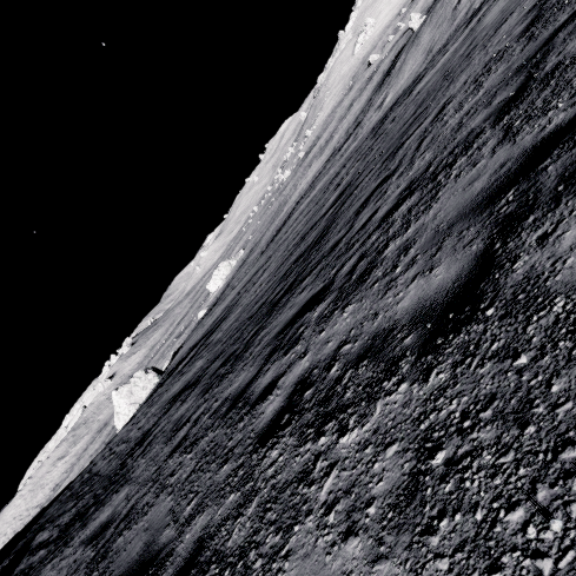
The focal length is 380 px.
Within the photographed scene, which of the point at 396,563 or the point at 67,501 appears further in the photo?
the point at 67,501

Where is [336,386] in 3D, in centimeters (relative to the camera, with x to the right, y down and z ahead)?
(42, 86, 343)

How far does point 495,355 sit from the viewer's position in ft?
6.93

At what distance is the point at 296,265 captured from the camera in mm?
11506

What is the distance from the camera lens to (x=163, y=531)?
448 cm

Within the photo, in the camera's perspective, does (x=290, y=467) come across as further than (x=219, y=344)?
No

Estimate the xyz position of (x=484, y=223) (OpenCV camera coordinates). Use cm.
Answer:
(168, -57, 330)

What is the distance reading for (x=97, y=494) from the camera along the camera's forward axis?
37.3 ft

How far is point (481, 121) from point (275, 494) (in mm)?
5762

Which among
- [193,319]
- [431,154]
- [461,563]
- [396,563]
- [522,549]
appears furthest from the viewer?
[193,319]

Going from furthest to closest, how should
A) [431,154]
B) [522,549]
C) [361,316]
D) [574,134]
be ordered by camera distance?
[431,154] → [361,316] → [574,134] → [522,549]

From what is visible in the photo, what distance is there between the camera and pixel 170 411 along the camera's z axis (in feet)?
38.3

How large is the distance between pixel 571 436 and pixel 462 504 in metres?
0.51

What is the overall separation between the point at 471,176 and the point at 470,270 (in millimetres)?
1992

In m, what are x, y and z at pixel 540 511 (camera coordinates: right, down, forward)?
(0.87, 0.77, 1.41)

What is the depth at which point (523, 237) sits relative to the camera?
2667 millimetres

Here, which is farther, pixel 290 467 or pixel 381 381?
pixel 290 467

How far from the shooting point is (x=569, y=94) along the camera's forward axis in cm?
373

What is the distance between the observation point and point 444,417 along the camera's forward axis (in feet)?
6.88

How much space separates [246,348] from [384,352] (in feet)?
18.9

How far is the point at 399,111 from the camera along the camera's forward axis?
17.1m

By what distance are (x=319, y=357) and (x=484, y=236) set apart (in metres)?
2.08

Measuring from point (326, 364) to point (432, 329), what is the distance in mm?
1429
